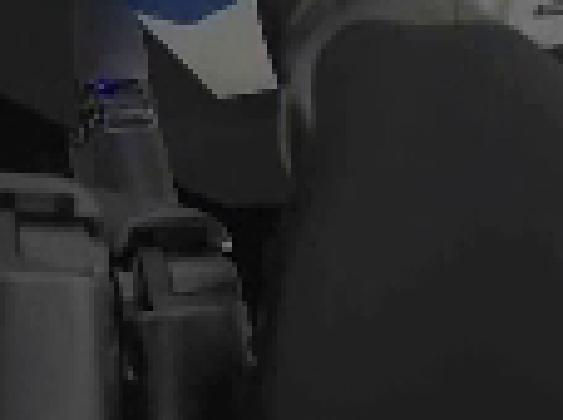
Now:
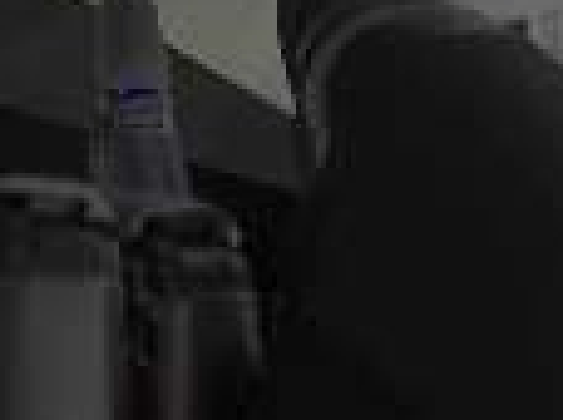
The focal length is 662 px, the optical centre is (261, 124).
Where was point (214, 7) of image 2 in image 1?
out of view
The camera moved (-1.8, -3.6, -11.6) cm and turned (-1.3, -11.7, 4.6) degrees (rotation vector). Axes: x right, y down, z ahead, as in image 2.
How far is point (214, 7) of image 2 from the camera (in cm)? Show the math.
Match in image 1: out of view, so can't triangulate
Depth by eye ≈ 25.3 cm
